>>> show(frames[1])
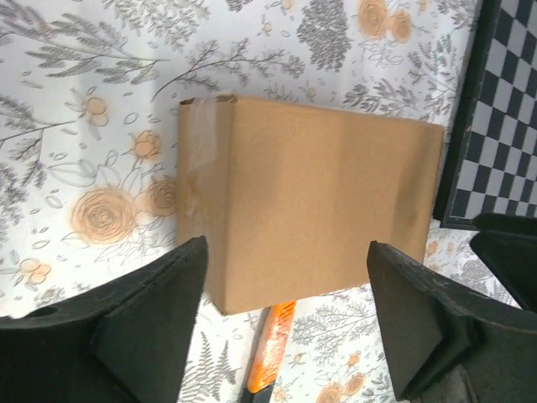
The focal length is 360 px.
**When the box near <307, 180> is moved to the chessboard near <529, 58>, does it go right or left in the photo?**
right

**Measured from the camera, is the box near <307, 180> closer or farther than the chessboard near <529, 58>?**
closer

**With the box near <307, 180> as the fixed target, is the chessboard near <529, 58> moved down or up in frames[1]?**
down

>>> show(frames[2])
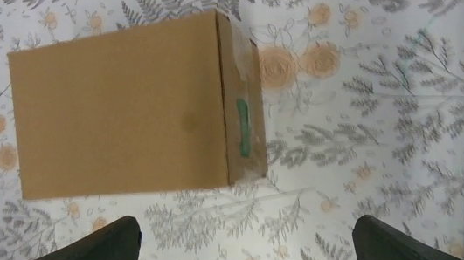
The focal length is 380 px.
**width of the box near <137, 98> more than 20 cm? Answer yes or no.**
no

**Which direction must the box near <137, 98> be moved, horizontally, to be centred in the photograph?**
right

